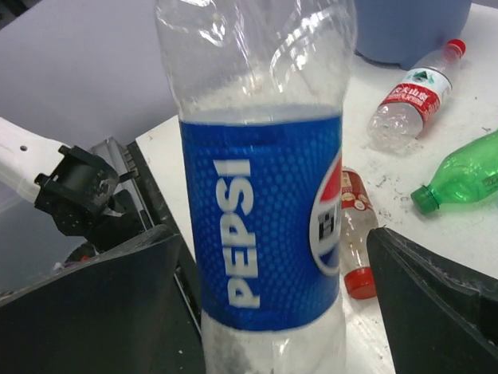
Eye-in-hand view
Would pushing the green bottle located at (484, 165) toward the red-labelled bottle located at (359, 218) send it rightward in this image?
No.
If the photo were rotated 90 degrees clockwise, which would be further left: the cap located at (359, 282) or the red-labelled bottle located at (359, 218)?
The cap.
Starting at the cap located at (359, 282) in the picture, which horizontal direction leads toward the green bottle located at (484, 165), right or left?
Right.
